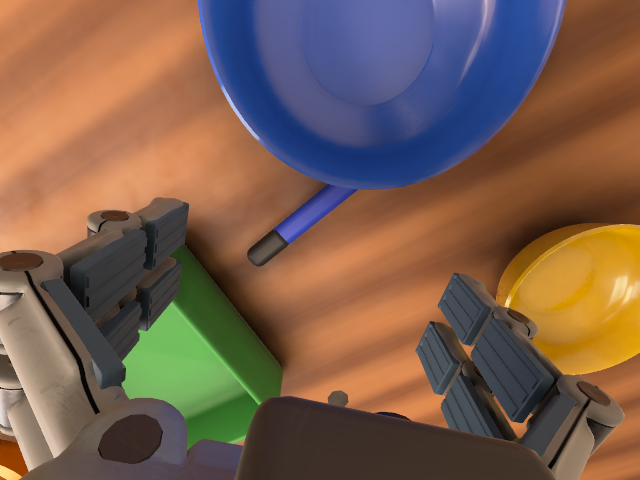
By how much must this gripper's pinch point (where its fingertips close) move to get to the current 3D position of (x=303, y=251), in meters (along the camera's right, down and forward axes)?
(-0.008, -0.013, 0.057)

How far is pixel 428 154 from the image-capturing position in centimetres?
14.8

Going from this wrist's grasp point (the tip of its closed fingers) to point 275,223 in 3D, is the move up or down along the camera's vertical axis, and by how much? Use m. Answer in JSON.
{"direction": "up", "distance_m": 0.031}

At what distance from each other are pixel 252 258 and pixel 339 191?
6.7 cm

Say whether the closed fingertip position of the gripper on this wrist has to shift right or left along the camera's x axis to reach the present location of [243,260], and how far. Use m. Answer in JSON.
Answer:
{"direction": "left", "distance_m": 0.047}

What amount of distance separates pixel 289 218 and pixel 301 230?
0.033ft

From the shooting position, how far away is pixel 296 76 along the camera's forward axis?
6.21 inches

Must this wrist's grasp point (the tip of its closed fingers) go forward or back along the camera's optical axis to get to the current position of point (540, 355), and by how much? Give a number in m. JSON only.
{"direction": "back", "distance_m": 0.049}

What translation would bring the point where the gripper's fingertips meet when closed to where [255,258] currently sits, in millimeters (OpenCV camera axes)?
(-37, -9, 47)

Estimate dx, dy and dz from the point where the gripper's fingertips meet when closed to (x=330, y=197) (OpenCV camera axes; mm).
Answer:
(9, -45, 33)

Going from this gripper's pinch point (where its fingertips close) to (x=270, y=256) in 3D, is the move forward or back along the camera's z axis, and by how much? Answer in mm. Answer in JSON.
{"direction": "forward", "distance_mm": 47}

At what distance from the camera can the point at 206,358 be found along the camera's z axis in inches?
9.19

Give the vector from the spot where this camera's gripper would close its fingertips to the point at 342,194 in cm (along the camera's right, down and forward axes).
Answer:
(1.6, -4.6, 3.3)

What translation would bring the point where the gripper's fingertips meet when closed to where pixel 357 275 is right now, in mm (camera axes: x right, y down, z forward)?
(28, 3, 64)

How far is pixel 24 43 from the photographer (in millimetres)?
162

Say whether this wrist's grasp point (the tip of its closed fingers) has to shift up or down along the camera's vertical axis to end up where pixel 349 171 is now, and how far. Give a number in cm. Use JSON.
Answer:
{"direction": "up", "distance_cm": 5.2}

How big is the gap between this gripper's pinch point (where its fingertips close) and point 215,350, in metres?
0.077

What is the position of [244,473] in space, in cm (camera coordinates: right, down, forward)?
(-0.6, 1.8, 2.5)

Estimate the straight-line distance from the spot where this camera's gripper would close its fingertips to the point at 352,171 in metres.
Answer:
0.056

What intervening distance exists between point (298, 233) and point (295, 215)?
0.037ft
